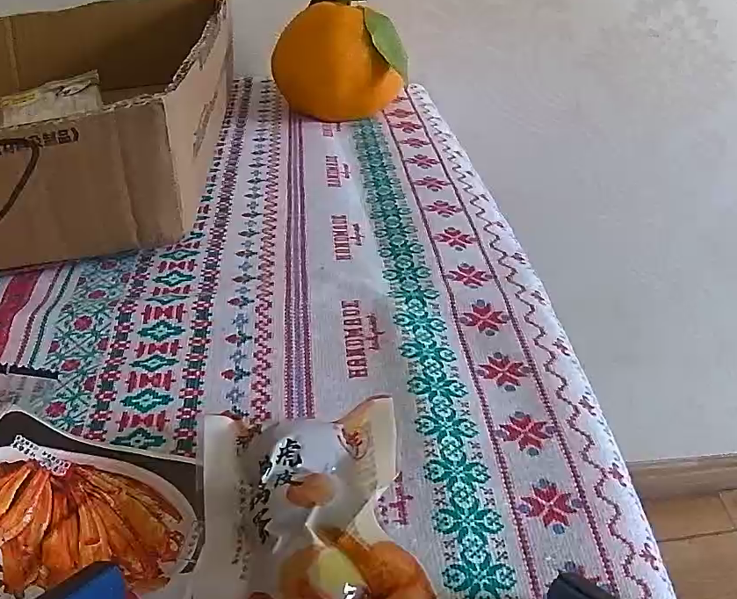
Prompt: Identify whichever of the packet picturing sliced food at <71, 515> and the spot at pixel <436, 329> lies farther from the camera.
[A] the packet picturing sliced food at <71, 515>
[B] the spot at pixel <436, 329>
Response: B

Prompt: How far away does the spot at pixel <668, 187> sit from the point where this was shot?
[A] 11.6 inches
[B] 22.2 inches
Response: B

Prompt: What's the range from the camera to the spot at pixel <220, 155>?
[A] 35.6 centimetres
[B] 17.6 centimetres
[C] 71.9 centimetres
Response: A

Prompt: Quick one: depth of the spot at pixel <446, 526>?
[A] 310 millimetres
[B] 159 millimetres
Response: B

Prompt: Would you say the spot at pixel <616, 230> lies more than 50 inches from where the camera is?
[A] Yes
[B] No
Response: B

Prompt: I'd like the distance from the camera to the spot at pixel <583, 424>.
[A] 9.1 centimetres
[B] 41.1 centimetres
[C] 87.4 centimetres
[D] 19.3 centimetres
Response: D

